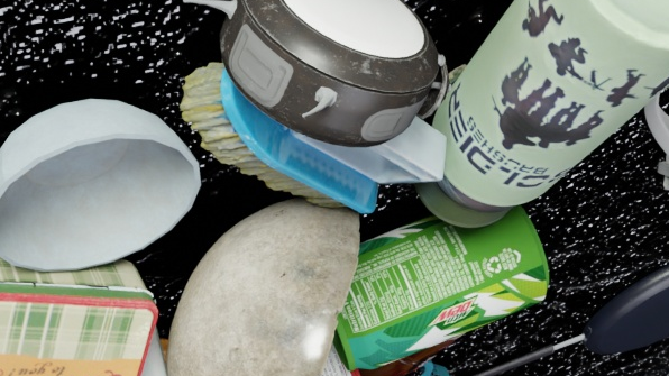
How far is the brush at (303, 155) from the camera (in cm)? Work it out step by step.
Opposite edges: (180, 105), (441, 177)
Physical size across the line of sight ≈ 13.0 cm
Apparent size = √((441 - 180)² + (177 - 105)²) = 271 px
Focal length ≈ 1030 px
Distance = focal length × physical size / apparent size = 1030 × 13.0 / 271 = 49.4 cm
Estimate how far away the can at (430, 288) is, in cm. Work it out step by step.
Opposite edges: (337, 326), (544, 250)
Physical size across the line of sight ≈ 15.0 cm
Apparent size = √((544 - 337)² + (326 - 250)²) = 221 px
Distance = focal length × physical size / apparent size = 1030 × 15.0 / 221 = 69.9 cm
